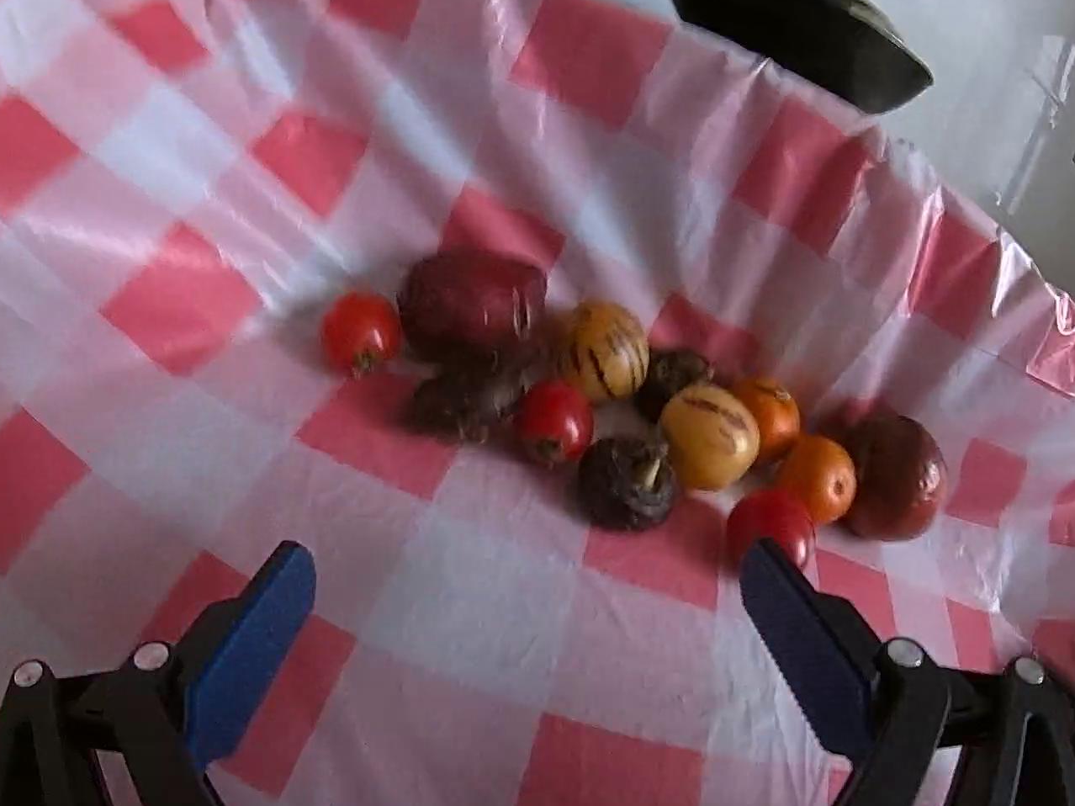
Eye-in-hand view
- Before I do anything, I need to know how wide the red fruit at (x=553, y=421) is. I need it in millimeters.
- roughly 30 millimeters
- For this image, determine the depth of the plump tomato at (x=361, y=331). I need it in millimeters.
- The camera is 193 millimeters from the plump tomato at (x=361, y=331).
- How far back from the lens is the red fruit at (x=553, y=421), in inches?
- 7.4 inches.
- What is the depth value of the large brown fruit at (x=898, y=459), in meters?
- Depth: 0.201 meters.
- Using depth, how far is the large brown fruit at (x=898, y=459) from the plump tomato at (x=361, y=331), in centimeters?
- Straight line: 24.7 centimeters.
